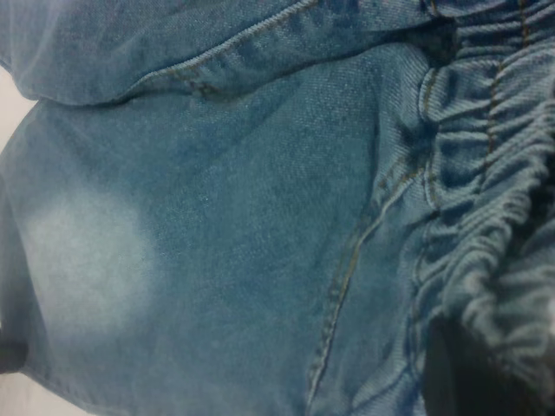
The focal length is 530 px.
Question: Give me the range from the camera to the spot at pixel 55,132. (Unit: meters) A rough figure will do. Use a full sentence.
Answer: Measured from the camera, the spot at pixel 55,132 is 0.38 meters away.

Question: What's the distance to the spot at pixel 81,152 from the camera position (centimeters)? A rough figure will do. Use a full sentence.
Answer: The spot at pixel 81,152 lies at roughly 37 centimeters from the camera.

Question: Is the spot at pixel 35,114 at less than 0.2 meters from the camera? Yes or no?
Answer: No.

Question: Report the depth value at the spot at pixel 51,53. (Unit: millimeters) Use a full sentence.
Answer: Seen from the camera, the spot at pixel 51,53 lies at a depth of 352 millimeters.

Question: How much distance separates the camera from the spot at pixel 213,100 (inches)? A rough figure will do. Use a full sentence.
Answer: The distance between the lens and the spot at pixel 213,100 is 11 inches.

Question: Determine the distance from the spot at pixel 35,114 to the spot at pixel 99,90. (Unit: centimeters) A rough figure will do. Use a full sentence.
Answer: The spot at pixel 35,114 and the spot at pixel 99,90 are 9 centimeters apart.

